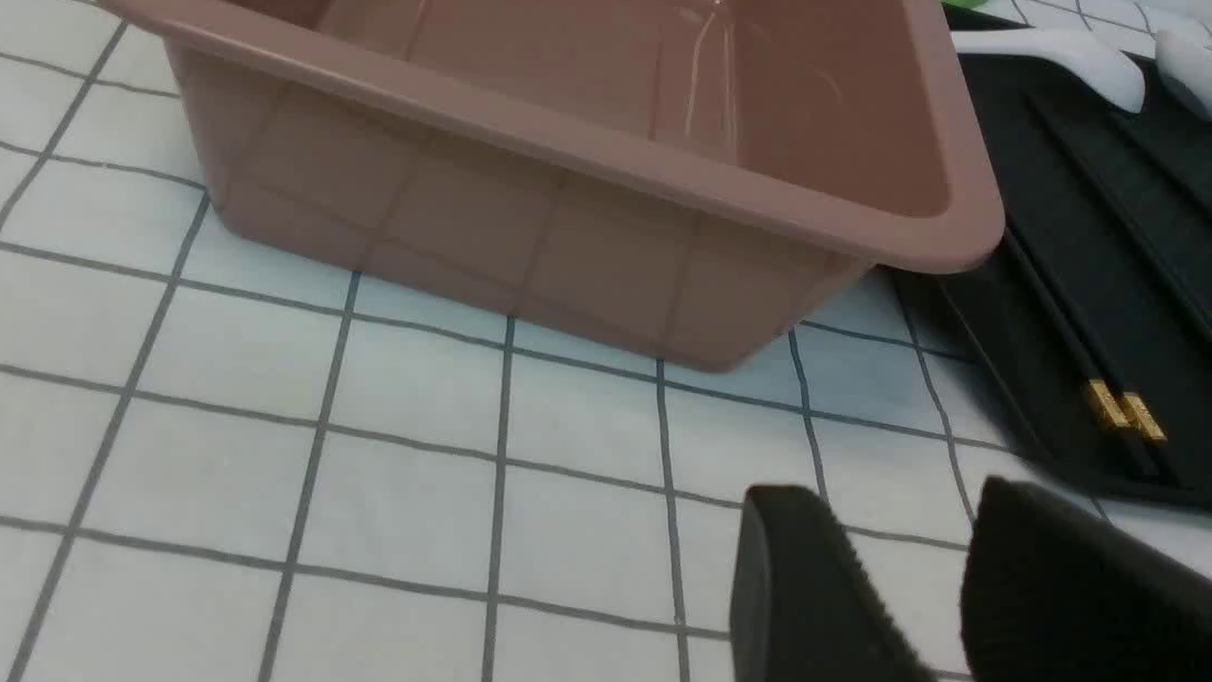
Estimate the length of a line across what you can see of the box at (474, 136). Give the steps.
Real size ≈ 21.2 cm
Edges: (193, 136), (980, 136)
Size in the image = 980 - 193 = 787 px
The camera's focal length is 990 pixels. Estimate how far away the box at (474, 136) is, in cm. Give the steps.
Depth = focal length · real size / size in the image = 990 · 21.2 / 787 = 26.7 cm
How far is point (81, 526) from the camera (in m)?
0.225
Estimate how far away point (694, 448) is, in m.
0.293
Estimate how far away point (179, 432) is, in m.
0.249
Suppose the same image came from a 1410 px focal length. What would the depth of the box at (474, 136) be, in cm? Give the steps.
Depth = focal length · real size / size in the image = 1410 · 21.2 / 787 = 38.0 cm
